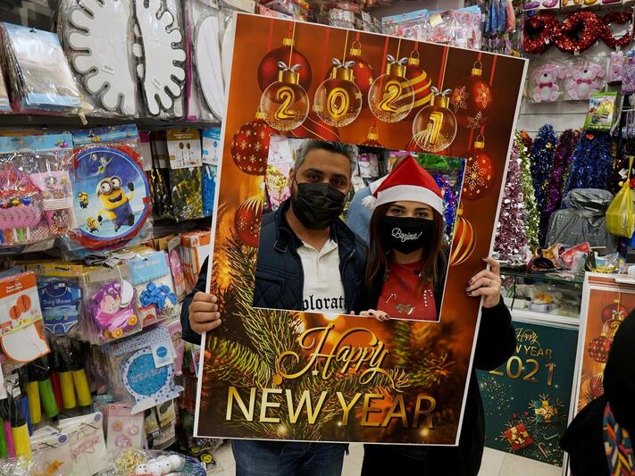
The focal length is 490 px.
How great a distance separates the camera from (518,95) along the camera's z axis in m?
0.94

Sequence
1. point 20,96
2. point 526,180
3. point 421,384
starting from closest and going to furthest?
point 421,384 → point 20,96 → point 526,180

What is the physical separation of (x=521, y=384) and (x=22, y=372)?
230 cm

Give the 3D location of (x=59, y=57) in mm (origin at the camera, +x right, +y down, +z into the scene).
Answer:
(-799, -558, 1520)

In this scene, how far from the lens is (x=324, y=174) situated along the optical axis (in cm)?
91

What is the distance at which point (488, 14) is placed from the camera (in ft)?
11.0

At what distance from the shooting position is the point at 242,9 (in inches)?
90.6

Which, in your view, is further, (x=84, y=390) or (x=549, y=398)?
(x=549, y=398)

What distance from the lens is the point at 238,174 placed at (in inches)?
34.8

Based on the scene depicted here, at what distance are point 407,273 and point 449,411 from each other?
0.29m

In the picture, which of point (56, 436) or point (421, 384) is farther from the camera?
point (56, 436)

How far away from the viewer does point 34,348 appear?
157 cm

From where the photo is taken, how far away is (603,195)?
3.86m

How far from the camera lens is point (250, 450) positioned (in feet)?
3.57

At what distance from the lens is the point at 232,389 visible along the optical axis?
930 mm

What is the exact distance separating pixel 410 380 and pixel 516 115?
21.8 inches

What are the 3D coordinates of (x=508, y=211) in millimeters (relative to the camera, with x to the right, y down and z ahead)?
(1254, -176, 3247)

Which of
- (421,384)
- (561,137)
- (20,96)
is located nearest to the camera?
(421,384)

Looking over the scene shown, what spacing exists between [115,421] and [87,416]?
0.14 meters

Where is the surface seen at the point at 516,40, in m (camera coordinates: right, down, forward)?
(1.52, -1.50, 3.77)

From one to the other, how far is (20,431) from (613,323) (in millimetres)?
2110

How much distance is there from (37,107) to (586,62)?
176 inches
